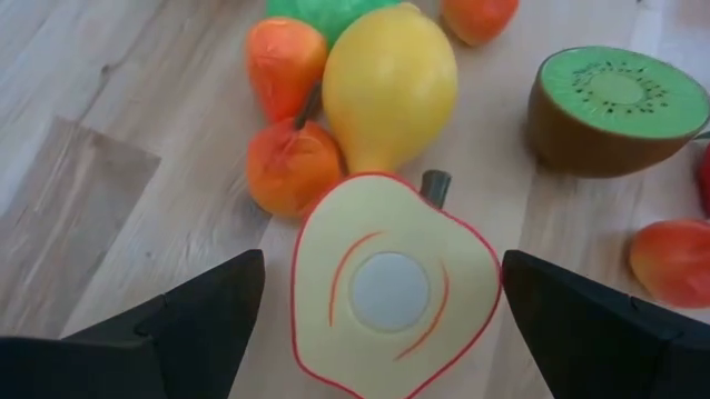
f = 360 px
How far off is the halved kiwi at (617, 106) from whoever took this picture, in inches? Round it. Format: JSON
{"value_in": 4}
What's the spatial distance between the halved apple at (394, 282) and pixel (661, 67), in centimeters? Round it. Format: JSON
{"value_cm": 12}
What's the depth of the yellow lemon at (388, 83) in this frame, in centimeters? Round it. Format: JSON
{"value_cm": 10}
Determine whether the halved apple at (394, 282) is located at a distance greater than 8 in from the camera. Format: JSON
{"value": false}
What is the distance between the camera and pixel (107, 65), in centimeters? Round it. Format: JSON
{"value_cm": 13}
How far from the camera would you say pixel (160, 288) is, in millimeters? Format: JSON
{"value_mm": 113}
